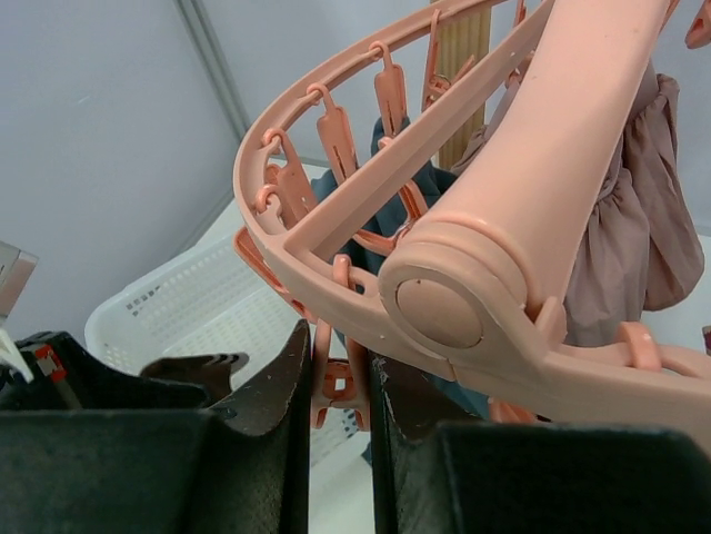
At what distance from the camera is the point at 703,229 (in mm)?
583

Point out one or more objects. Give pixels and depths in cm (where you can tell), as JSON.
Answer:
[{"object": "dusty-pink garment", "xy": [633, 234], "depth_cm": 34.2}, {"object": "pink clip peg", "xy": [337, 388], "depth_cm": 12.5}, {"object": "hanger ring", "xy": [333, 239]}]

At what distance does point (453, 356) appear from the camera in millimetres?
100

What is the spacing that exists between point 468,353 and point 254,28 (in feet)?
2.404

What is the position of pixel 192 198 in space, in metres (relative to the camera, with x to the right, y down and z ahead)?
(-0.303, -0.134, 0.809)

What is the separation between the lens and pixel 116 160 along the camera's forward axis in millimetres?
655

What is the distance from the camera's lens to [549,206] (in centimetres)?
10.3

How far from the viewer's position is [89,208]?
63.7 centimetres

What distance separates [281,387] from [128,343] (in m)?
0.550

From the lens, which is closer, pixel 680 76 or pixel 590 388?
pixel 590 388

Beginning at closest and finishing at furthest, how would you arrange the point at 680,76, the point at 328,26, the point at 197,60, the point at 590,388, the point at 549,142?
the point at 590,388
the point at 549,142
the point at 680,76
the point at 328,26
the point at 197,60

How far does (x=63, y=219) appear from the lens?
23.93 inches

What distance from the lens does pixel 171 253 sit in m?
0.797

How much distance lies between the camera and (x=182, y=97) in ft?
2.407

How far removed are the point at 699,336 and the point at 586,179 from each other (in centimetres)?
52.5

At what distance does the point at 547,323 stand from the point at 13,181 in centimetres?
66.2

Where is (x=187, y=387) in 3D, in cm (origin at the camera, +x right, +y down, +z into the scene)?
(-12.3, 8.6, 31.8)

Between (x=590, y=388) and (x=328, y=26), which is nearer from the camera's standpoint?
(x=590, y=388)
